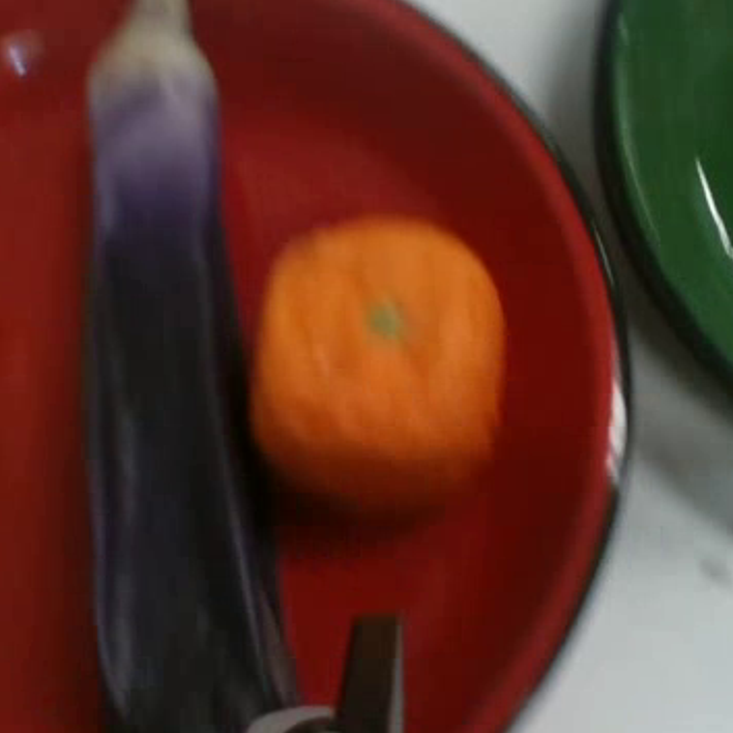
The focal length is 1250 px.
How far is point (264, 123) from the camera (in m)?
0.318
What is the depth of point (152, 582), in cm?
24.8
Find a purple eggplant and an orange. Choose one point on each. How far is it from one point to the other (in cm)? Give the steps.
Purple eggplant: at (162, 450), depth ≈ 25.7 cm
Orange: at (382, 355), depth ≈ 24.9 cm
Gap across the image ≈ 4.9 cm
Depth gap = 25.7 - 24.9 = 0.8 cm
Straight-line distance = √(gap across the image² + depth gap²) = √(4.9² + 0.8²) = 5.0 cm
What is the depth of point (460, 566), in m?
0.284
